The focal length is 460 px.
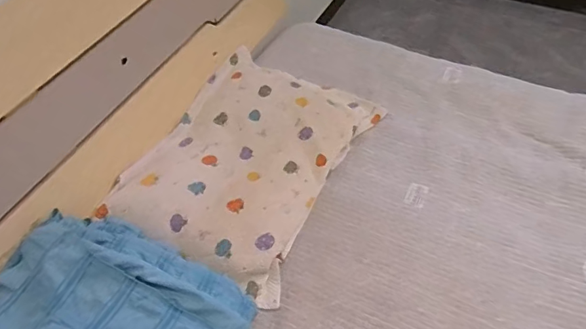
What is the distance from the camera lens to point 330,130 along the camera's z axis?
51.34 inches

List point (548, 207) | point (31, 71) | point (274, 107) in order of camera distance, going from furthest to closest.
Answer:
point (274, 107), point (548, 207), point (31, 71)

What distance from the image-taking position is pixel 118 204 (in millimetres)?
1092

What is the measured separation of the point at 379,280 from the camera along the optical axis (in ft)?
3.458

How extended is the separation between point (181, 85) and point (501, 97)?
957mm

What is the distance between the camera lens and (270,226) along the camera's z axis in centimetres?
108.0

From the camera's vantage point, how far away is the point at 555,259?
106.5 cm

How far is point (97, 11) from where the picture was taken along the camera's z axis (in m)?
1.007

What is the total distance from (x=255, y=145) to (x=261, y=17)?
0.538m

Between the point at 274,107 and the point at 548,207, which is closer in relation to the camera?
the point at 548,207

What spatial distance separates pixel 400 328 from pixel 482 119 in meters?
0.710

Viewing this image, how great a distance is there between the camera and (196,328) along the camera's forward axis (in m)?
0.828

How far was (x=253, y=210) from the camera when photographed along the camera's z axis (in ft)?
3.612

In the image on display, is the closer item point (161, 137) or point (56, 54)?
point (56, 54)

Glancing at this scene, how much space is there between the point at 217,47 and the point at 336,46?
41.1 cm

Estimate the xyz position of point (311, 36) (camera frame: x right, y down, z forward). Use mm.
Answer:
(65, -446, 1592)

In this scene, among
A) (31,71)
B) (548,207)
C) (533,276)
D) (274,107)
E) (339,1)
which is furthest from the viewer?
(339,1)

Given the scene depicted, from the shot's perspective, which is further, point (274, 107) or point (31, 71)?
point (274, 107)

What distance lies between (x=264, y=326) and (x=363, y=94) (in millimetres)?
806

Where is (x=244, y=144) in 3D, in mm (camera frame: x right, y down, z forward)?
(-132, -55, 1255)

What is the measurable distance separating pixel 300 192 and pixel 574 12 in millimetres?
2098

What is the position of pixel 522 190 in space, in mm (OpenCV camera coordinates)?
(601, 68, 1199)

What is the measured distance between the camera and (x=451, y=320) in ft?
3.251
